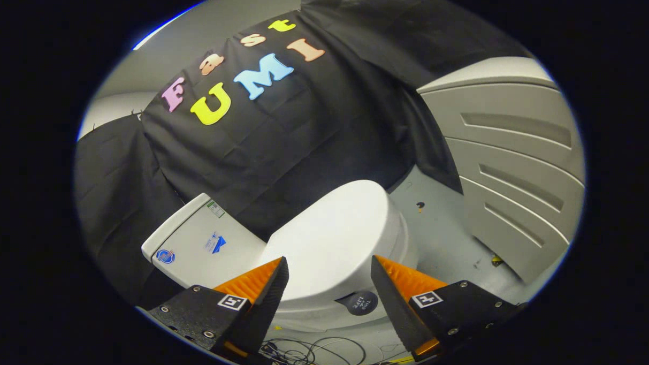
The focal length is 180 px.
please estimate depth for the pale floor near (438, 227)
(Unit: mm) 640 mm or so.
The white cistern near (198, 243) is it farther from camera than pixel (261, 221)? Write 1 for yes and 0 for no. 0
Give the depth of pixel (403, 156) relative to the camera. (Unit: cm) The camera is 116.7 cm from pixel (403, 156).
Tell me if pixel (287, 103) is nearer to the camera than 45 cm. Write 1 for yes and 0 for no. 0
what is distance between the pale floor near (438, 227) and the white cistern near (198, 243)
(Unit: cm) The distance is about 90.9 cm.
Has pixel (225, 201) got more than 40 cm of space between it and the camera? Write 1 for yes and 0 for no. 1
